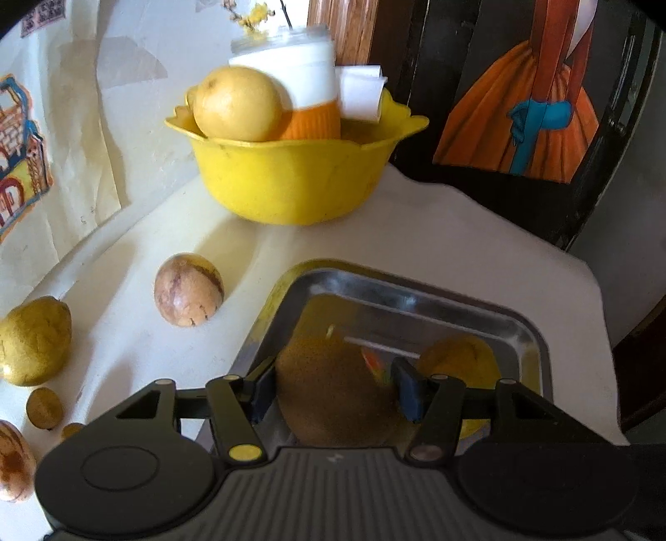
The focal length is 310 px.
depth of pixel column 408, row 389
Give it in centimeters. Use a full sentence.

The camera is separated from pixel column 408, row 389 by 10.9 cm.

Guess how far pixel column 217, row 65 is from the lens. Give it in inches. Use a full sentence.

The distance between the lens and pixel column 217, row 65 is 9.7 in.

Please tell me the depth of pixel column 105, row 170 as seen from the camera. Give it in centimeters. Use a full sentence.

The camera is separated from pixel column 105, row 170 by 18.9 cm.

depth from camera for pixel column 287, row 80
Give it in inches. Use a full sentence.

The range from the camera to pixel column 287, row 80 is 6.9 in.

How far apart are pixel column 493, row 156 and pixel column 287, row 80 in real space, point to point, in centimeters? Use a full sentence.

The segment joining pixel column 493, row 156 and pixel column 287, row 80 has a length of 62.7 cm.

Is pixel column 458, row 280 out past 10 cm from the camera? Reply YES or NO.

YES

